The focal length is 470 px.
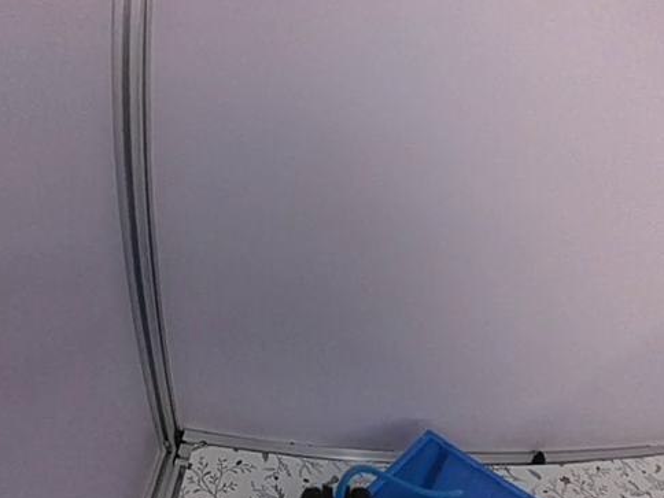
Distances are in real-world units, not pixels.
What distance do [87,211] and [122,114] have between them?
109 millimetres

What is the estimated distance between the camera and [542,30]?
41.4cm

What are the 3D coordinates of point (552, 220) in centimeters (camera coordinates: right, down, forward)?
(26.1, -3.6, 51.2)

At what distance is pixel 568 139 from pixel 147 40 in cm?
46.3

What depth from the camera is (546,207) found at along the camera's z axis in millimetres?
505

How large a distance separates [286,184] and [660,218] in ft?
1.560

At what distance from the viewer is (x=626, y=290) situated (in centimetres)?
55.3

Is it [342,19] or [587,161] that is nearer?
[342,19]

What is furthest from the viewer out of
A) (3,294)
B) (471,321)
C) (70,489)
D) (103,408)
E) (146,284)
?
(471,321)

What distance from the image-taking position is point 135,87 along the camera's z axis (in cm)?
43.5

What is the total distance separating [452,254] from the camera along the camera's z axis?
537mm

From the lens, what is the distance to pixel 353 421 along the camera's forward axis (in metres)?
0.673

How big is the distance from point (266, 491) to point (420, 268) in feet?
1.255

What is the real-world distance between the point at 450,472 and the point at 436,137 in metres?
0.437

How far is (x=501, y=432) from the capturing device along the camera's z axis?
0.685 metres

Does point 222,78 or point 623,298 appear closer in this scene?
point 222,78

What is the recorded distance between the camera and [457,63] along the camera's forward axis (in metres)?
0.437

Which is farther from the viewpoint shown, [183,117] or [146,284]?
[146,284]

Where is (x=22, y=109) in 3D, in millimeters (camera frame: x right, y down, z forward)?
(-227, -105, 283)

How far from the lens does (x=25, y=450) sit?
0.309 meters

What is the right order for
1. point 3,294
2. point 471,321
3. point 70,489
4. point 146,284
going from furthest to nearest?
point 471,321
point 146,284
point 70,489
point 3,294

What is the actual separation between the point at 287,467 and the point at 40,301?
17.80 inches

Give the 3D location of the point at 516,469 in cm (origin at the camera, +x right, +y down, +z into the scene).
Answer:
(30.2, 35.8, 66.3)
